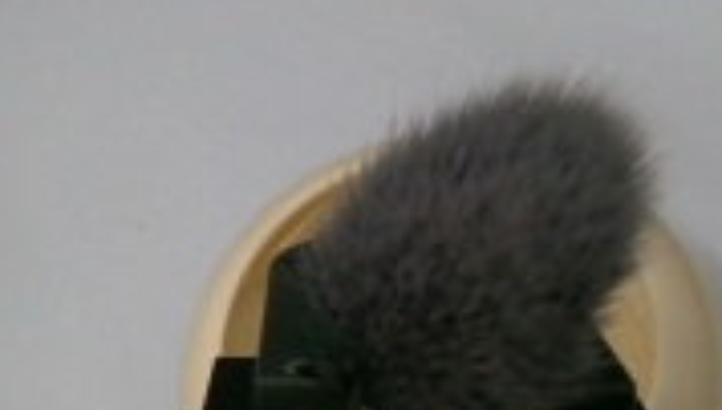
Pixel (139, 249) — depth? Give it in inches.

Looks like 12.1 in.

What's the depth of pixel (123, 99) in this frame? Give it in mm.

That's 347 mm.

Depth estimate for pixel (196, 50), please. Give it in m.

Roughly 0.353 m from the viewpoint.

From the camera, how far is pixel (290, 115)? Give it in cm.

I'd say 32.4 cm.

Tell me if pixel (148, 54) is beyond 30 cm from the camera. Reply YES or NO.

YES.

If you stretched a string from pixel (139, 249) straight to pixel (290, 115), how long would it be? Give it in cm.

~7.3 cm

